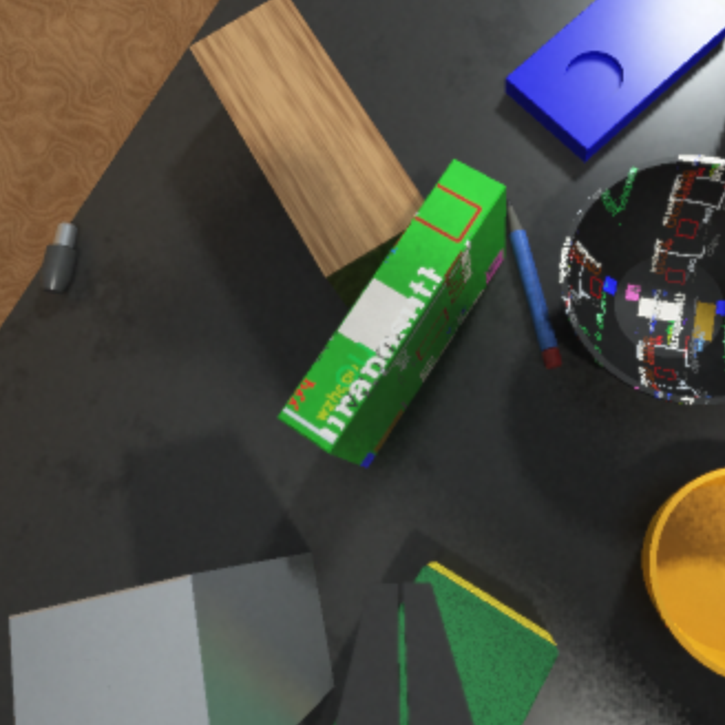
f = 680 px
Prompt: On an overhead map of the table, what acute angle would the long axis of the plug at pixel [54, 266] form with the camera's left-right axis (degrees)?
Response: 83

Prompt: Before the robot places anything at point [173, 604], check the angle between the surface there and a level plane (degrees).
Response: 0

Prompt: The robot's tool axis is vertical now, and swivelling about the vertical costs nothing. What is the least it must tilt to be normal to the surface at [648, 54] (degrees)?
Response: 0

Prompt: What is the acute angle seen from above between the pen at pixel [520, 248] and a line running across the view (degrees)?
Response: 79

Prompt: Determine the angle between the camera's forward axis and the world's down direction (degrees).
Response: 17

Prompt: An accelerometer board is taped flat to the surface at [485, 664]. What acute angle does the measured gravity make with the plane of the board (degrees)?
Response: 90

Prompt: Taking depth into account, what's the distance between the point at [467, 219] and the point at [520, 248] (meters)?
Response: 0.07

